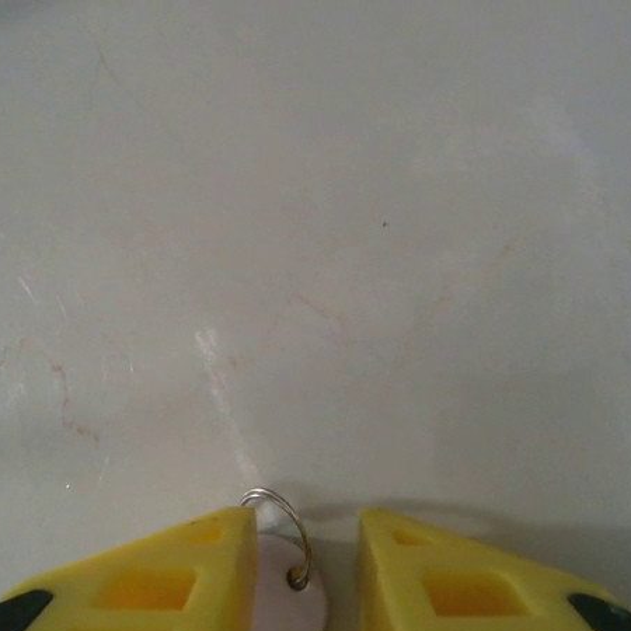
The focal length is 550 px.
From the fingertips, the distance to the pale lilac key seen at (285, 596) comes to 1.3 centimeters.
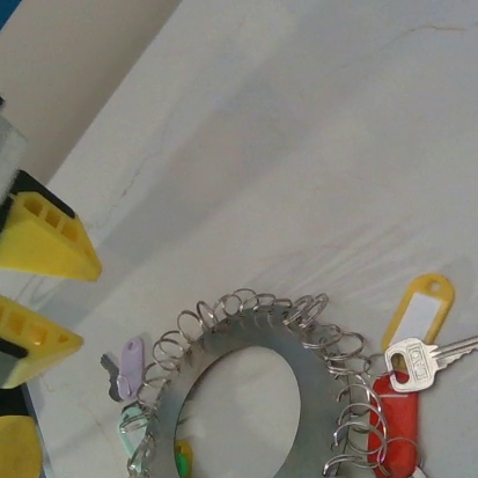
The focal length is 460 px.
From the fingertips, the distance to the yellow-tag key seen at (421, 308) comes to 14.9 centimeters.
